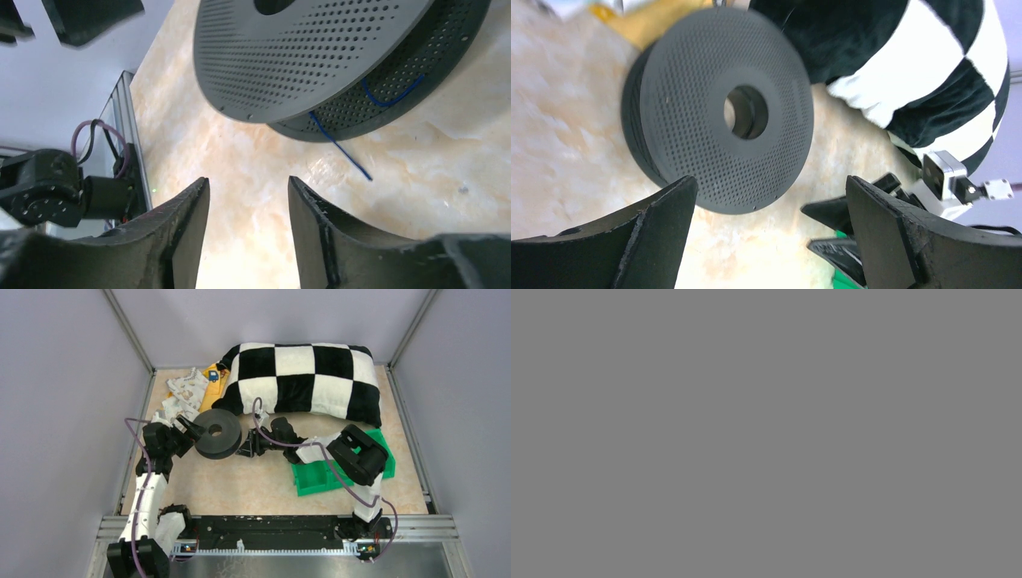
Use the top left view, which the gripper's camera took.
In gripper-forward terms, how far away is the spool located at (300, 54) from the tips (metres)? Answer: 0.049
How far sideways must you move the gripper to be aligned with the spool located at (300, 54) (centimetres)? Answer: right by 2.9
